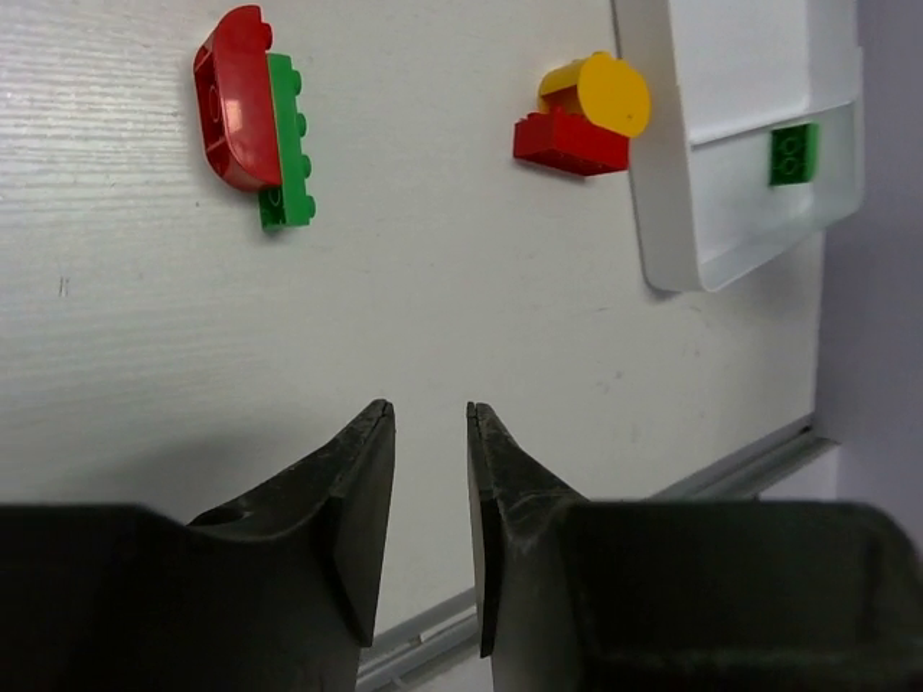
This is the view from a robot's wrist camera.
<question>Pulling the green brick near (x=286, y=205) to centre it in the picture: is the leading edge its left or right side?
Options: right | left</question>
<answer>right</answer>
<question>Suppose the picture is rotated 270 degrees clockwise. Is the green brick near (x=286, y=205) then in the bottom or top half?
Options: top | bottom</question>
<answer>bottom</answer>
